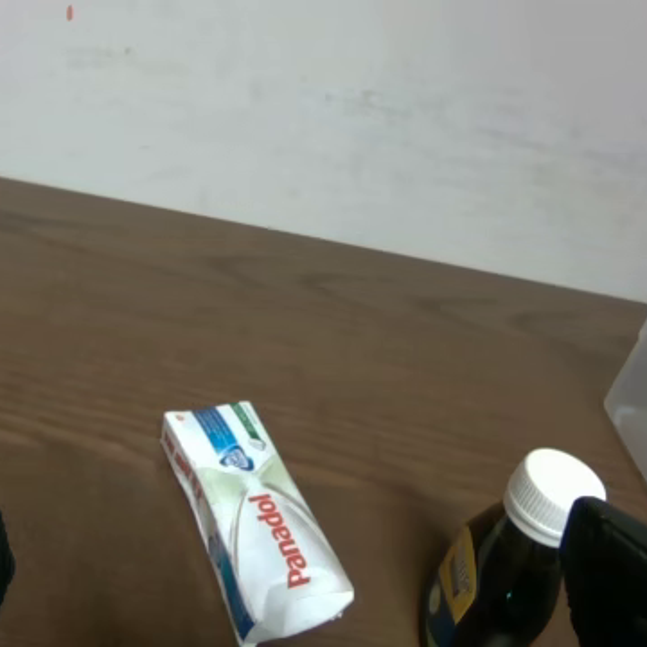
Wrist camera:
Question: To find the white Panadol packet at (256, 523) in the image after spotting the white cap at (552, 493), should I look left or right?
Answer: Left

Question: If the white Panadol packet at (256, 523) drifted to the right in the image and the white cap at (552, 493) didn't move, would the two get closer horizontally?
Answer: Yes

